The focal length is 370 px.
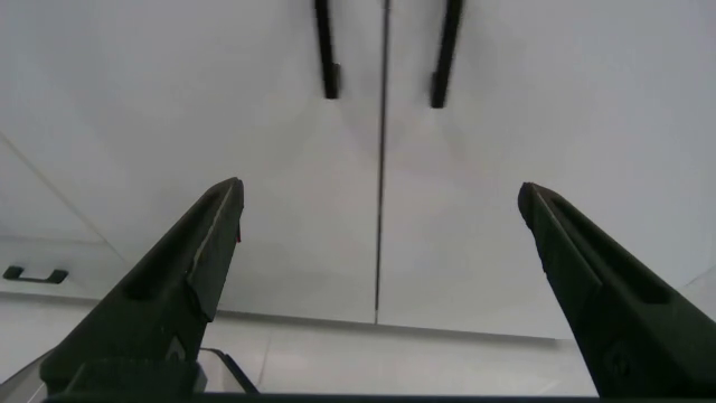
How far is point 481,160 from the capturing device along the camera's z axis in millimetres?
313

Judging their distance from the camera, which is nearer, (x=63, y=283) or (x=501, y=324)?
(x=501, y=324)

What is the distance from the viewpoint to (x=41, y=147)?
37.5 centimetres

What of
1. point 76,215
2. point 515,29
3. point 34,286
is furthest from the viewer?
point 34,286

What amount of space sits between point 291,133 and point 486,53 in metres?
0.166

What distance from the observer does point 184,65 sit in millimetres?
283

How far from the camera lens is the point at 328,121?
30.5 cm

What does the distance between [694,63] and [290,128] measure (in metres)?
0.284

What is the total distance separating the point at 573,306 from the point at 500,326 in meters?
0.497

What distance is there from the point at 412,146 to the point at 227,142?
0.548 ft

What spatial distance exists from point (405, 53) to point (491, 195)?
0.161 metres

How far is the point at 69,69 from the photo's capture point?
30.0 centimetres

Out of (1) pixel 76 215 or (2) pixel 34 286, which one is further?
(2) pixel 34 286

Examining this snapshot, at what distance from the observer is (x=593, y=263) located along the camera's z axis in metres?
0.087

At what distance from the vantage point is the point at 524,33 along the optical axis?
0.233 meters

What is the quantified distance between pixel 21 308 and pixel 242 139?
74.0 centimetres

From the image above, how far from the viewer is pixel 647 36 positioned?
8.82 inches

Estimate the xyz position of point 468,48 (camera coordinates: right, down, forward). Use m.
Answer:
(0.075, -0.100, 0.245)

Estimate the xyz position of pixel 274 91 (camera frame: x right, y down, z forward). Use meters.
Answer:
(-0.064, -0.085, 0.290)

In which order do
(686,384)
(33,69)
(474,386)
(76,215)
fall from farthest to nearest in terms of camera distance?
(474,386)
(76,215)
(33,69)
(686,384)

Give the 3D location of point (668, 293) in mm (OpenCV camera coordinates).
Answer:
(65, 20, 76)

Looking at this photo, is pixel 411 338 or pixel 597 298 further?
pixel 411 338

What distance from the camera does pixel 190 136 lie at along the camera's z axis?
0.337 metres
